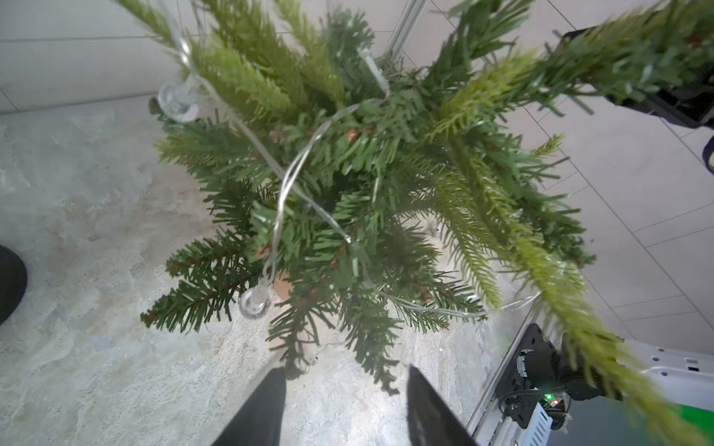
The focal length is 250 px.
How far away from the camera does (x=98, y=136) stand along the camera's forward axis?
355 mm

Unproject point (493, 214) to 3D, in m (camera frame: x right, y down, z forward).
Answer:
(0.072, -0.009, 0.122)

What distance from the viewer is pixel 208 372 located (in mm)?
302

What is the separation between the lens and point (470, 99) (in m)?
0.108

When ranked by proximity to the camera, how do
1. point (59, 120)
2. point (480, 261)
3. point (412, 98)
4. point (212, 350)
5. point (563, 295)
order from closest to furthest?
1. point (563, 295)
2. point (412, 98)
3. point (480, 261)
4. point (212, 350)
5. point (59, 120)

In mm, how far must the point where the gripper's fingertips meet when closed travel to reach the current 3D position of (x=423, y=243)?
85

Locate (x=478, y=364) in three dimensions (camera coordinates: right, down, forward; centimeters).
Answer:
(24.4, 22.7, 46.3)

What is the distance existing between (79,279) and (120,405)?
0.470ft

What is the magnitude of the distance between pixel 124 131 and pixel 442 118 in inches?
18.25

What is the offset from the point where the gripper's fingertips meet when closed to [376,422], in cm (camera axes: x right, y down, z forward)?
(4.2, 20.1, 26.0)

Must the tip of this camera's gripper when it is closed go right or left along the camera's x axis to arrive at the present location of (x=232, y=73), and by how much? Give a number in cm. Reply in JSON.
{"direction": "left", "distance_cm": 5.0}

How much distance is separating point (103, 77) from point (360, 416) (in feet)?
2.001

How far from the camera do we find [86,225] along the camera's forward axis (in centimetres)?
31.1

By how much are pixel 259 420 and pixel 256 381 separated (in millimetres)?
297

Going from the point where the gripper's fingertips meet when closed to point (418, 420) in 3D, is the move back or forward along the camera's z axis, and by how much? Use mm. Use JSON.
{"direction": "back", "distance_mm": 19}

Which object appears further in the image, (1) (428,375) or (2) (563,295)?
(1) (428,375)

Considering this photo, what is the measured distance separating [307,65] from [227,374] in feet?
1.084

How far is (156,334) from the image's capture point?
297 mm

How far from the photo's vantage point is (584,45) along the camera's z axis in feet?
0.313

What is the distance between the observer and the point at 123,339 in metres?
0.284

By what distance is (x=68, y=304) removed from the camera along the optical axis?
0.278m

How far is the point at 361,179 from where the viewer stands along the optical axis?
0.419 feet

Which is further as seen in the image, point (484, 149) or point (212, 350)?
point (212, 350)

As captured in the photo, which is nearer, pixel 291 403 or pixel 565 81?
pixel 565 81

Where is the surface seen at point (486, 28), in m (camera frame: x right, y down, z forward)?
(0.055, -0.075, 0.097)

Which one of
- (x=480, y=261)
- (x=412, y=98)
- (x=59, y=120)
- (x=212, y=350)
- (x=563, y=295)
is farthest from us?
(x=59, y=120)

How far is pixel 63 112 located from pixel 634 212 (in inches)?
40.22
